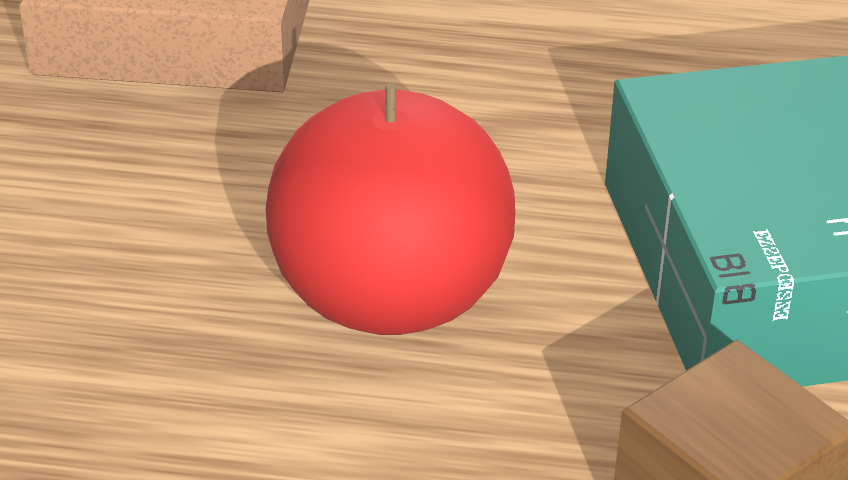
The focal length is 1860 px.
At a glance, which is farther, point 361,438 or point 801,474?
point 361,438

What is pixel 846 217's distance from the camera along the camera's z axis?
0.47 m

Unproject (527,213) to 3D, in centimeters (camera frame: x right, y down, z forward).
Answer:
(2.9, -0.7, 52.4)

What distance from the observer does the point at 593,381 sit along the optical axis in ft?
1.55

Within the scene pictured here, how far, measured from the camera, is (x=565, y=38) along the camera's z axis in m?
0.59

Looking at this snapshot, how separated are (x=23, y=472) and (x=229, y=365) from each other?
0.06m

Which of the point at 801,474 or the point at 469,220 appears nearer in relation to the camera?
the point at 801,474

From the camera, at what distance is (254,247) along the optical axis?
512 mm

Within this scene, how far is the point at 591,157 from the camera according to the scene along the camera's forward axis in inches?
21.43

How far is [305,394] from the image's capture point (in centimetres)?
46.8

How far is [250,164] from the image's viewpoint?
1.772 feet

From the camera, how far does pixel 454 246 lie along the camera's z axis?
0.45m

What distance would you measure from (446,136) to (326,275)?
0.148 ft

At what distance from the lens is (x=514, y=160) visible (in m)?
0.54

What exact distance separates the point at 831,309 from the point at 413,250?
0.339 feet

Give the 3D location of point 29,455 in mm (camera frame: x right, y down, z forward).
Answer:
(-95, 52, 451)

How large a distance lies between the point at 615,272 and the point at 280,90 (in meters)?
0.13

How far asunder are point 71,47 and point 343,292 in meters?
0.16

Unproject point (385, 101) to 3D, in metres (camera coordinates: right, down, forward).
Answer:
(-0.010, -0.035, 0.466)
